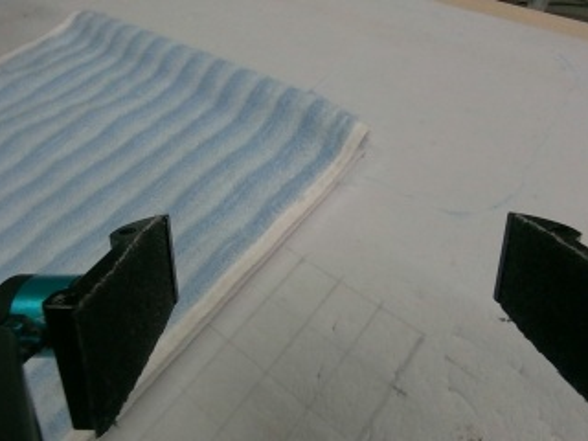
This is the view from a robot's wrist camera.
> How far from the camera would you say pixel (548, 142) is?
21.6 centimeters
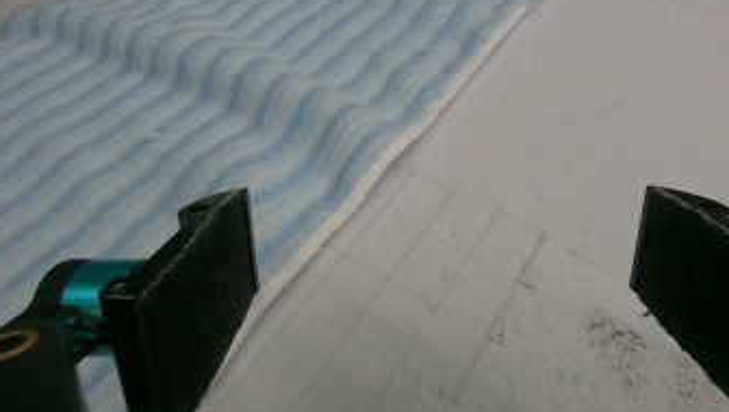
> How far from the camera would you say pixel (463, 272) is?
16.6 centimeters
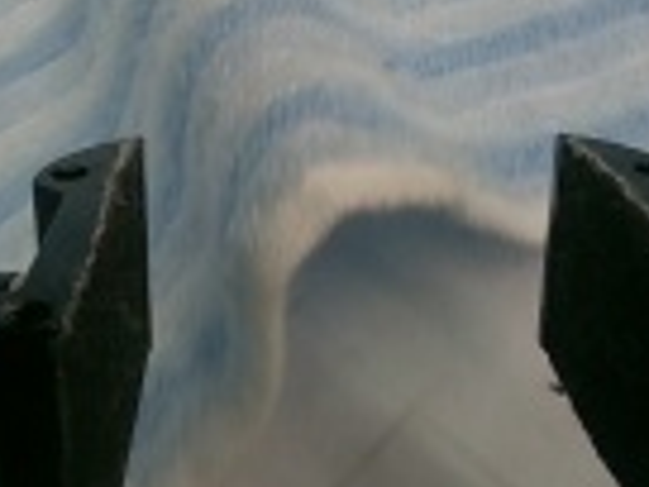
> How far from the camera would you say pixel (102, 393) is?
7.8 centimeters
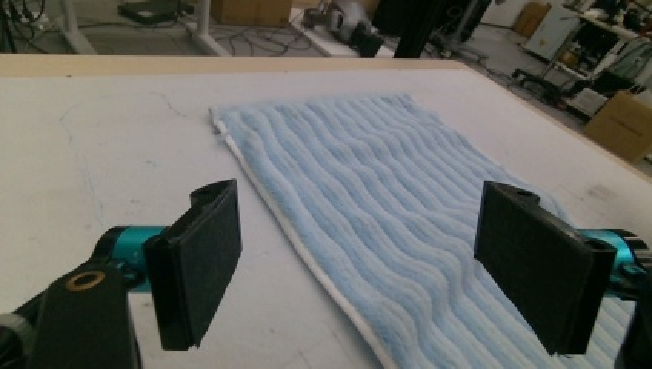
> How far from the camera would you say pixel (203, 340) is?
14.7 centimeters
